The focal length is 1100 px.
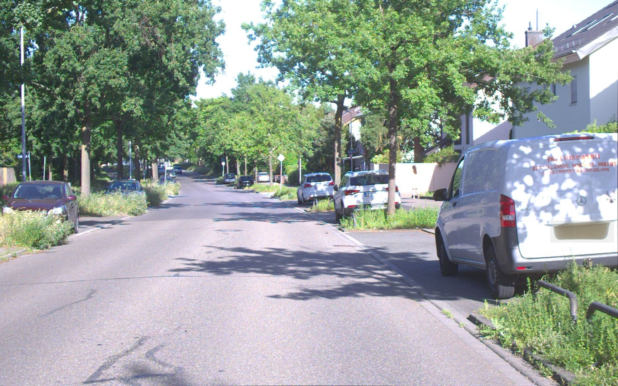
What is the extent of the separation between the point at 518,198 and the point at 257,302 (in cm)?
327

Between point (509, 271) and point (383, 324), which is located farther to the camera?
point (509, 271)

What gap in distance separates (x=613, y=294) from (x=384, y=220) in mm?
19615

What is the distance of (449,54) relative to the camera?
27237 millimetres

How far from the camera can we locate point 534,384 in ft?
26.6

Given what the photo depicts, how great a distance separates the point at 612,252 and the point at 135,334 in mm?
5534

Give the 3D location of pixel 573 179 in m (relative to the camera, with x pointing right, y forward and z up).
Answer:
(3.02, 12.51, 0.11)

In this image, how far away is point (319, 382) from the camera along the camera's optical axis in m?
8.02

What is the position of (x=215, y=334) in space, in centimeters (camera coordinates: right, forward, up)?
(-88, 1062, -139)

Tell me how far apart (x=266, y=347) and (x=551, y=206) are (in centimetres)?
435

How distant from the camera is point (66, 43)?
42.7 metres

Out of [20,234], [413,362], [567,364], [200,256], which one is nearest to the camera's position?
[567,364]

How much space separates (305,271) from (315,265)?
1093mm

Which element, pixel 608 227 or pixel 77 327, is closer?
pixel 77 327

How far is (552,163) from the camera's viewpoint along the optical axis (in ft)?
41.1

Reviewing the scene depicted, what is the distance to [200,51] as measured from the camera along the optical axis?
46.4 metres

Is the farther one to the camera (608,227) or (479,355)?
(608,227)

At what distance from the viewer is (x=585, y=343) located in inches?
332

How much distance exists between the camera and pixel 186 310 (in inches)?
487

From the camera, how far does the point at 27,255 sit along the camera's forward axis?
22.0 meters

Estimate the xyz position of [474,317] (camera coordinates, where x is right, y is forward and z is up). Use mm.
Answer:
(1786, 11771, -1359)

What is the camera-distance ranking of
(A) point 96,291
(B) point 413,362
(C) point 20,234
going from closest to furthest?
1. (B) point 413,362
2. (A) point 96,291
3. (C) point 20,234

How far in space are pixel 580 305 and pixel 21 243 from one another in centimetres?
1659
